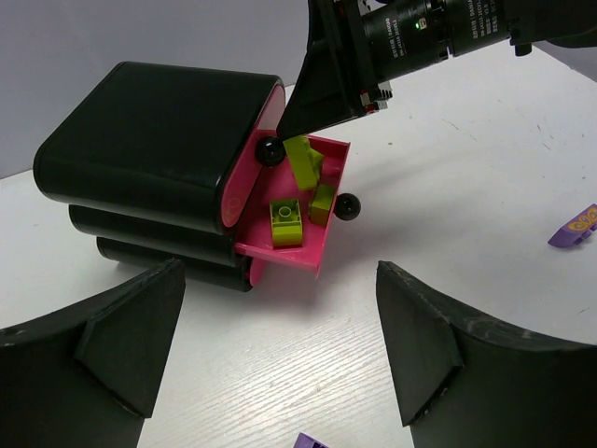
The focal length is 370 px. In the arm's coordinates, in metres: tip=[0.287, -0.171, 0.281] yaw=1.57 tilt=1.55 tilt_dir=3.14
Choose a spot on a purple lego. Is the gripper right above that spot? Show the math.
Purple lego: at (579, 228)
Going straight down, the gripper lands at: (300, 411)
Error right in the picture ≈ 0.327 m
Error up in the picture ≈ 0.181 m
Picture right, in the arm's axes = (cos(yaw), sin(yaw)) = (cos(1.57), sin(1.57)) = (0.001, 1.000)
Picture up, in the arm's axes = (-sin(yaw), cos(yaw)) = (-1.000, 0.001)
Move = error right × picture right + error up × picture up = 0.327 × (0.001, 1.000) + 0.181 × (-1.000, 0.001) = (-0.181, 0.327) m
New position = tip + move = (0.287, -0.171) + (-0.181, 0.327) = (0.106, 0.156) m
Length of the move = √((-0.181)² + 0.327²) = 0.374 m
Lined up (within 0.02 m)? 0.374 ≥ 0.02, so no
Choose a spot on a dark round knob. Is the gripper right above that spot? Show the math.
Dark round knob: at (347, 209)
Going straight down, the gripper lands at: (300, 411)
Error right in the picture ≈ 0.055 m
Error up in the picture ≈ 0.176 m
Picture right, in the arm's axes = (cos(yaw), sin(yaw)) = (cos(1.57), sin(1.57)) = (0.001, 1.000)
Picture up, in the arm's axes = (-sin(yaw), cos(yaw)) = (-1.000, 0.001)
Move = error right × picture right + error up × picture up = 0.055 × (0.001, 1.000) + 0.176 × (-1.000, 0.001) = (-0.176, 0.055) m
New position = tip + move = (0.287, -0.171) + (-0.176, 0.055) = (0.111, -0.116) m
Length of the move = √((-0.176)² + 0.055²) = 0.184 m
Lined up (within 0.02 m)? 0.184 ≥ 0.02, so no
